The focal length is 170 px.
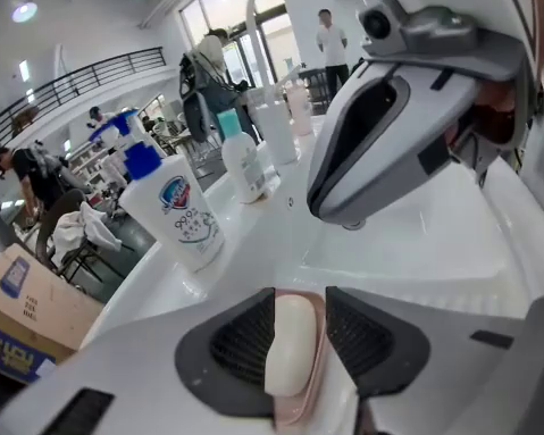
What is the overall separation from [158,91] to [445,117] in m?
7.719

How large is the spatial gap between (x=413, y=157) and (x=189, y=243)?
0.196 m

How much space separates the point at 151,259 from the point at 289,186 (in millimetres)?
236

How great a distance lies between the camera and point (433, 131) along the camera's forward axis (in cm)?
5.8

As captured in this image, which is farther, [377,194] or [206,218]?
[206,218]

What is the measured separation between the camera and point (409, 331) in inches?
1.56

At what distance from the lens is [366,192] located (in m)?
0.089

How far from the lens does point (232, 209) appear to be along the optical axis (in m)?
0.266

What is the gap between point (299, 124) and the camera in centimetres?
41.4

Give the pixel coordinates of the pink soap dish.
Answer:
(287,408)

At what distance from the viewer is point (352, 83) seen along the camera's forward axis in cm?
10.8

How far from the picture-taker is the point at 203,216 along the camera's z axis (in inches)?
7.24

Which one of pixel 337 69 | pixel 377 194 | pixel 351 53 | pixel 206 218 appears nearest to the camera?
pixel 377 194

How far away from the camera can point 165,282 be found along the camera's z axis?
199mm

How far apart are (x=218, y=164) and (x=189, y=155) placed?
1.219m

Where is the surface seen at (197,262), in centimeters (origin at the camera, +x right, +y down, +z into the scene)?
(-8.4, 5.1, 18.7)

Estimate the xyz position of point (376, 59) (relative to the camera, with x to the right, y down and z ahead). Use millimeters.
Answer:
(81, -128, 90)

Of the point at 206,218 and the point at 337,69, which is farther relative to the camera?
the point at 337,69
